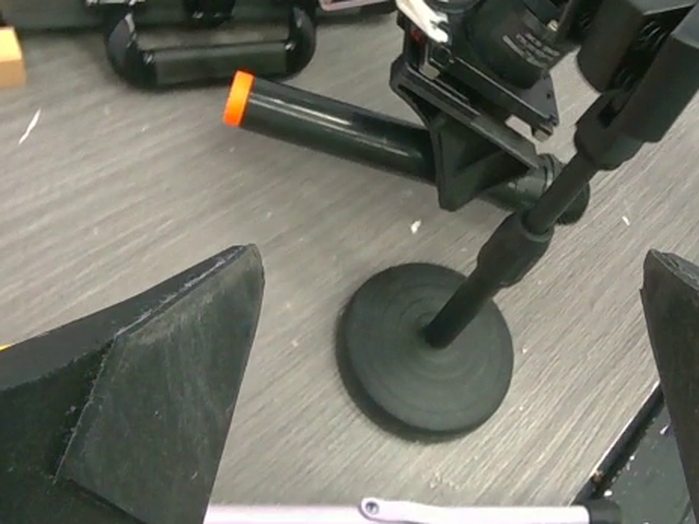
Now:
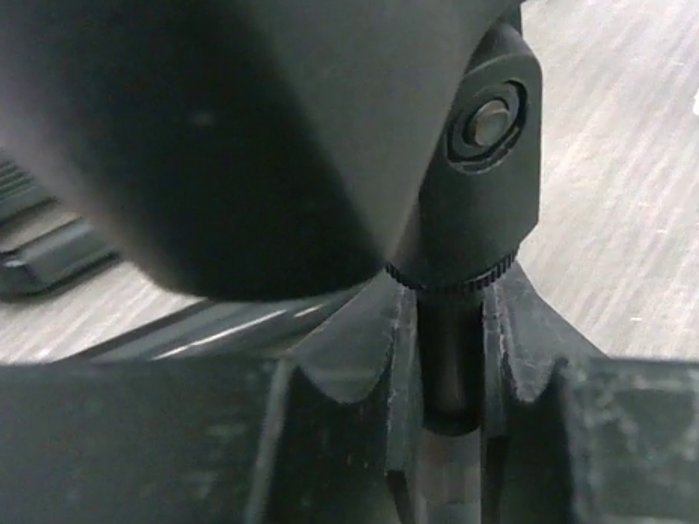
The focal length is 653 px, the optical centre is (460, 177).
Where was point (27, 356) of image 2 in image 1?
[133, 125]
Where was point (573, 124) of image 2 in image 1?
hidden
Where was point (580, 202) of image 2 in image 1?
hidden
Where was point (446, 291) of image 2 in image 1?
moved
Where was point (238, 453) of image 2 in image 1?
on the gripper
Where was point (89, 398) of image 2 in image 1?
on the gripper
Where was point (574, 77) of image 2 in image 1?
hidden
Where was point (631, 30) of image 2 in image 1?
hidden
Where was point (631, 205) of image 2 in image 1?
hidden
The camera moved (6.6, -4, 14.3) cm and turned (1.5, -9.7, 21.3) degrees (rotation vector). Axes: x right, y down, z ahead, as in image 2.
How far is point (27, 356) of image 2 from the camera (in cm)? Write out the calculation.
Same point in image 1: (133, 125)
Lens distortion: small
With the camera's turn undone = (133, 125) rotated by (-1.5, 9.7, -21.3) degrees = (265, 239)
Disparity in x = 265 - 27 = 238 px
Pixels from centre = 265 - 460 = -195 px
Depth = (focal length * move right - pixels from centre * move ahead) / disparity = (653 * 6.6 - (-195) * 14.3) / 238 = (4309.8 - (-2788.5)) / 238 = 7098.3 / 238 = 29.8 cm
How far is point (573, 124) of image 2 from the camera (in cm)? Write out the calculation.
Same point in image 1: hidden, so can't triangulate
Depth ~ 39.8 cm
